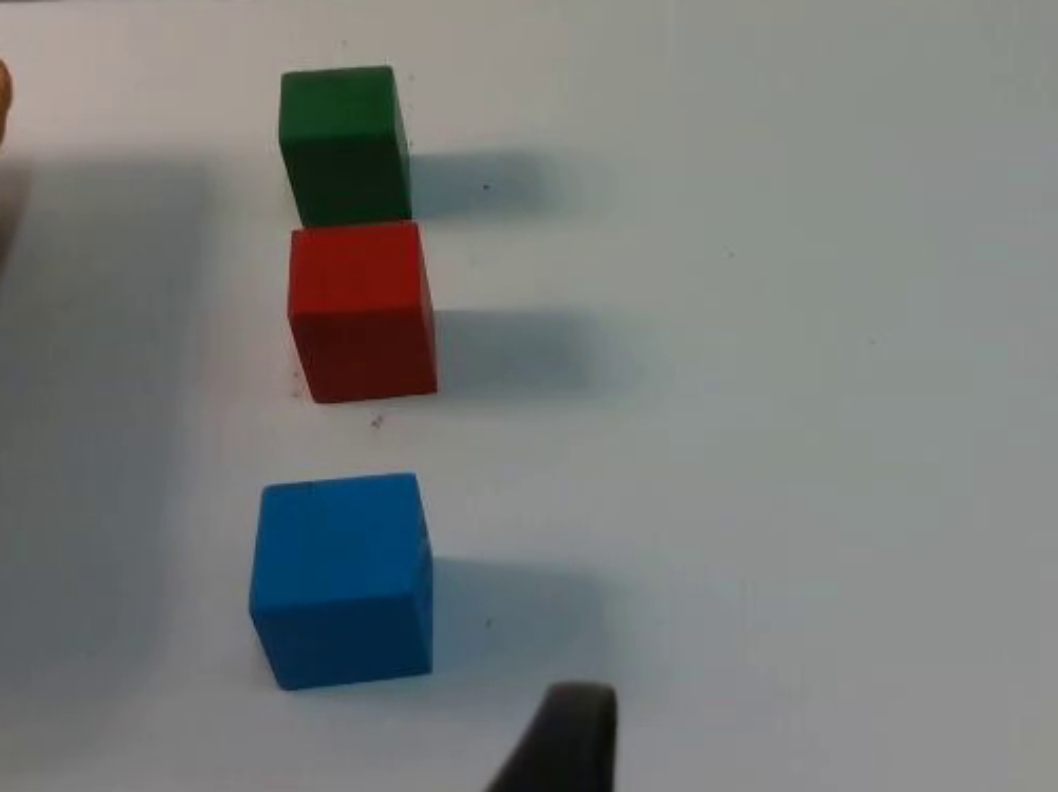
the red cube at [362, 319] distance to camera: 19.1 inches
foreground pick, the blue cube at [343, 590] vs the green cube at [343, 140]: The blue cube
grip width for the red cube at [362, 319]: 2.0 inches
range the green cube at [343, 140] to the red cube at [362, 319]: 4.2 inches
